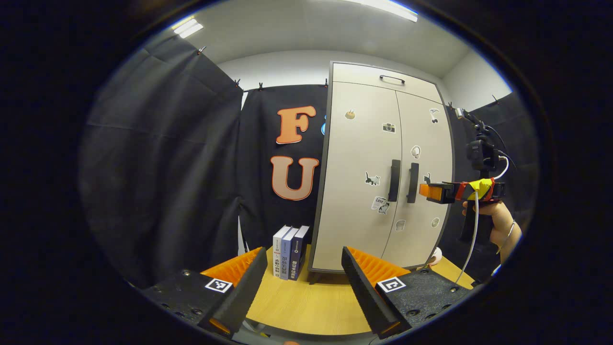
(1) Tell me how far it is between the surface at column 335, row 249 and the surface at column 249, row 173.
Solution: ~845 millimeters
(2) Where in the image do you see the beige double-door shoe cabinet, and how far from the camera (in mm)?
Solution: column 378, row 167, 462 millimeters
(3) How far is the surface at column 206, row 257 from where the picture was taken?
Solution: Depth: 661 millimeters.
